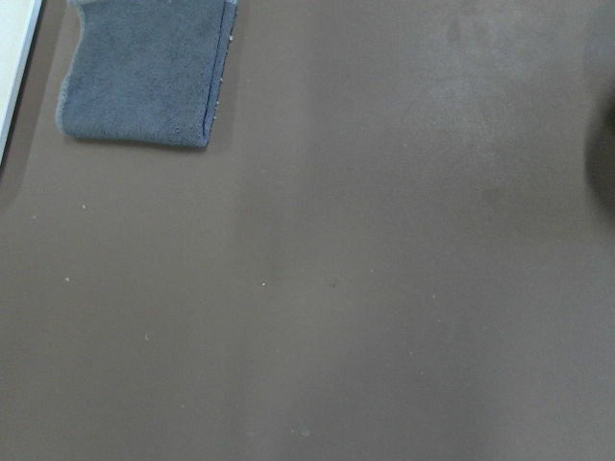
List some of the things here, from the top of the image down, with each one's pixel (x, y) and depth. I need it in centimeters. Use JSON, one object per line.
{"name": "white board", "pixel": [18, 18], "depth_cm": 37.3}
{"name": "blue folded cloth", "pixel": [140, 70], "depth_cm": 33.7}

